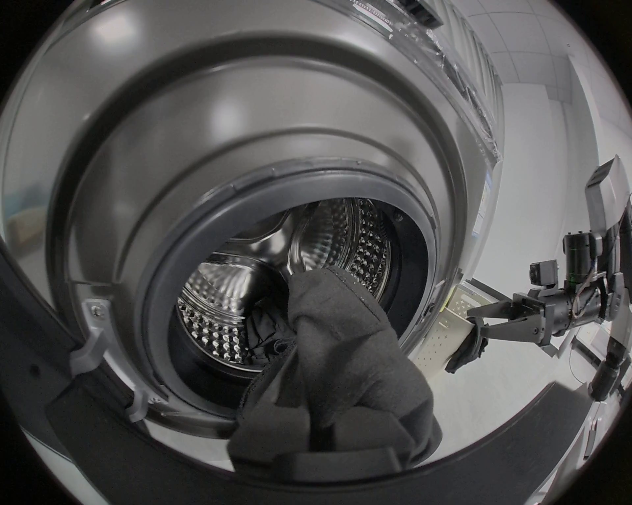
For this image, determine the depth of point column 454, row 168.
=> 13.5 centimetres
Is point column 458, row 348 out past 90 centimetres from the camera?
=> No
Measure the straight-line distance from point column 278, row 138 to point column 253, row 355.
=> 41.1 centimetres
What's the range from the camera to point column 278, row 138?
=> 7.3 centimetres
